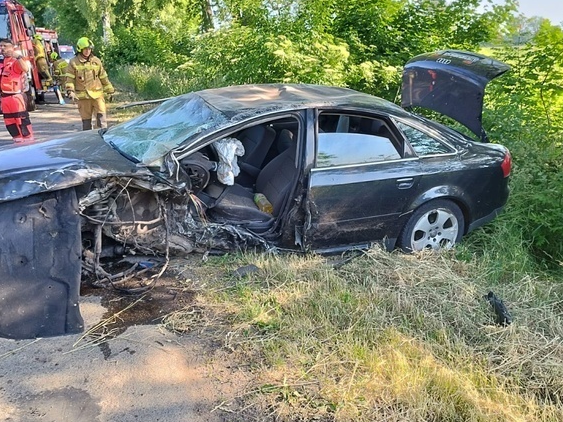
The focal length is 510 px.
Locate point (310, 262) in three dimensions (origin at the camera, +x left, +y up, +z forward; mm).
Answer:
(-229, -401, 4053)

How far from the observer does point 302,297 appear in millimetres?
3511

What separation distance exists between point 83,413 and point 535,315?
2764 mm

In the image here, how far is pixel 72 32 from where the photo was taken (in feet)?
109

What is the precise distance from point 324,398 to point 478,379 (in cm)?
83

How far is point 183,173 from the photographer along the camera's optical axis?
12.5 ft

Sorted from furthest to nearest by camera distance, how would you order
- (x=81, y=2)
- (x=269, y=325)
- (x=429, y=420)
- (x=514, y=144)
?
(x=81, y=2) → (x=514, y=144) → (x=269, y=325) → (x=429, y=420)

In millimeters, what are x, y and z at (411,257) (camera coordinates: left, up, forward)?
(-1055, -374, 4176)

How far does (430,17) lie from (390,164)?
238 inches

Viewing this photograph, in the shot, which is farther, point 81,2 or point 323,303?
point 81,2

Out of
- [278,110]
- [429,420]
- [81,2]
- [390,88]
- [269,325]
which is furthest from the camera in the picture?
[81,2]

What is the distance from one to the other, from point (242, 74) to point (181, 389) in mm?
6219

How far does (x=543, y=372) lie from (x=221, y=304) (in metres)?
1.97

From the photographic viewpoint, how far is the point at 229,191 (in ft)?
14.5

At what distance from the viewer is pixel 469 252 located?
451 centimetres

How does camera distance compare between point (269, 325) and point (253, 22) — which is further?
point (253, 22)

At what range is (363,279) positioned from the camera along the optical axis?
3.82m

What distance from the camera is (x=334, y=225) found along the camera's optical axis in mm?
4117

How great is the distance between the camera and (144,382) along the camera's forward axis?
2829 millimetres

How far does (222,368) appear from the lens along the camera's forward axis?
2935 millimetres

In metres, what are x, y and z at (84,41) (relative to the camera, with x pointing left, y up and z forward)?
(2.98, 2.57, 7.73)

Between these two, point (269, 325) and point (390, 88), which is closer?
point (269, 325)

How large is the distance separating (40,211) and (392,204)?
8.61 feet
